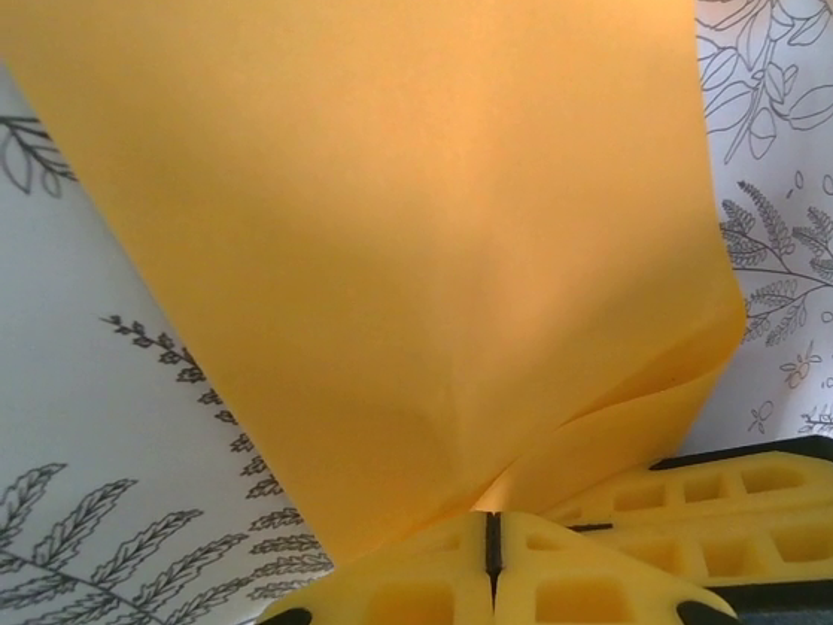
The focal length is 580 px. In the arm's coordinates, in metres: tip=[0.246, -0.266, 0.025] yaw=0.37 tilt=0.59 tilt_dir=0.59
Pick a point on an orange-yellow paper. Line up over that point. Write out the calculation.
Orange-yellow paper: at (409, 196)
Spot straight below the gripper: (459, 507)
Offset right in the picture ≈ -0.006 m
Offset up in the picture ≈ 0.054 m
Picture right, in the arm's axes = (cos(yaw), sin(yaw)) = (cos(0.37), sin(0.37)) = (0.932, 0.362)
Picture up, in the arm's axes = (-sin(yaw), cos(yaw)) = (-0.362, 0.932)
Move = offset right * picture right + offset up * picture up = -0.006 * (0.932, 0.362) + 0.054 * (-0.362, 0.932) = (-0.025, 0.048) m
Goal = tip + move = (0.246, -0.266) + (-0.025, 0.048) = (0.221, -0.218) m
Distance to move = sqrt((-0.025)^2 + 0.048^2) = 0.054 m
Lined up before moving (within 0.02 m)? 0.054 >= 0.02, so no
